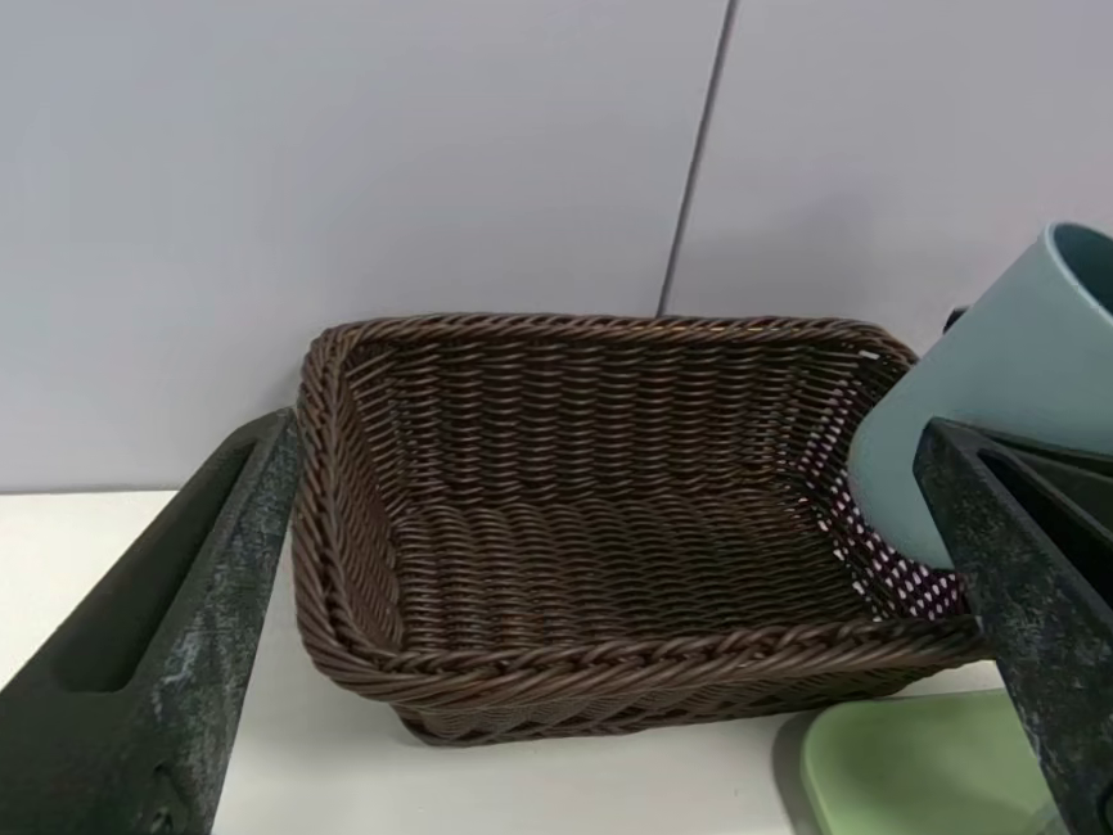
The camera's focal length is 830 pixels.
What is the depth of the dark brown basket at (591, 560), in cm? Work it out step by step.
True size ≈ 18.6 cm
Edges: (615, 318), (647, 727)
Size in the image = √((647 − 615)² + (727 − 318)²) = 410 px
Distance = focal length × true size ÷ size in the image = 830 × 18.6 ÷ 410 = 37.7 cm
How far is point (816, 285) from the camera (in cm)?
41.2
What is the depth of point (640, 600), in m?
0.397
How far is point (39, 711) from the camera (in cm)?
6.9
